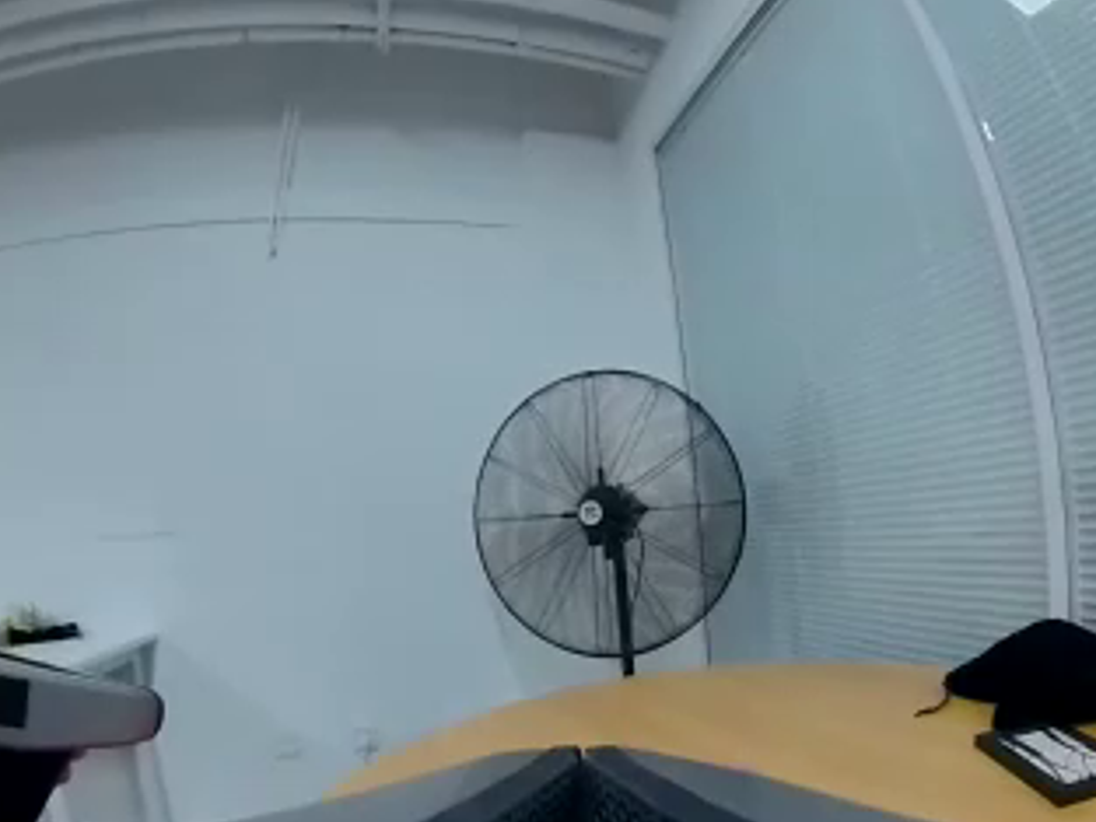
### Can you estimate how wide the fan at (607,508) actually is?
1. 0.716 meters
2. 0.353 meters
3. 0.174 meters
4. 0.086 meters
1

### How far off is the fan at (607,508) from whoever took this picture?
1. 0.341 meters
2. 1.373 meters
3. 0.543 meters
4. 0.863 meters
2

